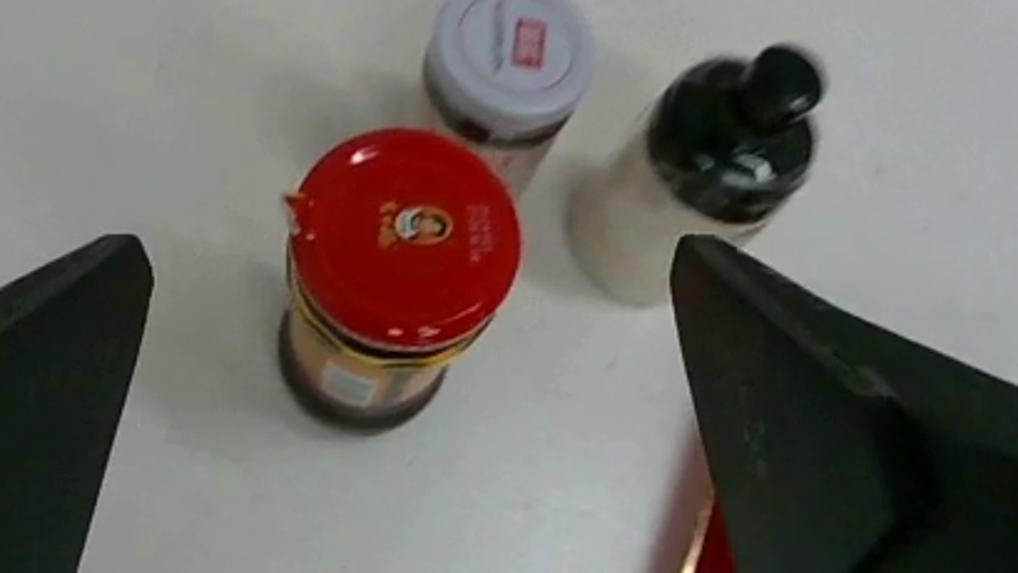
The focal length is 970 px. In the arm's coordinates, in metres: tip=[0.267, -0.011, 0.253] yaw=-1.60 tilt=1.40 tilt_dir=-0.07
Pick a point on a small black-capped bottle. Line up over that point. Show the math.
Small black-capped bottle: at (718, 155)
Spot straight below the gripper: (282, 515)
Gap right in the image: about 0.130 m
Gap up in the image: about 0.103 m
Image right, in the arm's axes = (cos(yaw), sin(yaw)) = (cos(-1.60), sin(-1.60)) = (-0.029, -1.000)
Image up, in the arm's axes = (-sin(yaw), cos(yaw)) = (1.000, -0.029)
Move = gap right * image right + gap up * image up = 0.130 * (-0.029, -1.000) + 0.103 * (1.000, -0.029) = (0.099, -0.133) m
New position = tip + move = (0.267, -0.011) + (0.099, -0.133) = (0.366, -0.144) m
Length of the move = sqrt(0.099^2 + (-0.133)^2) = 0.166 m
Lined up already (within 0.02 m)? 0.166 >= 0.02, so no
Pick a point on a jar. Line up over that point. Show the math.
Jar: at (401, 222)
Spot straight below the gripper: (282, 515)
Gap right in the image: about 0.017 m
Gap up in the image: about 0.056 m
Image right, in the arm's axes = (cos(yaw), sin(yaw)) = (cos(-1.60), sin(-1.60)) = (-0.029, -1.000)
Image up, in the arm's axes = (-sin(yaw), cos(yaw)) = (1.000, -0.029)
Move = gap right * image right + gap up * image up = 0.017 * (-0.029, -1.000) + 0.056 * (1.000, -0.029) = (0.056, -0.019) m
New position = tip + move = (0.267, -0.011) + (0.056, -0.019) = (0.323, -0.030) m
Length of the move = sqrt(0.056^2 + (-0.019)^2) = 0.059 m
Lined up already (within 0.02 m)? 0.059 >= 0.02, so no
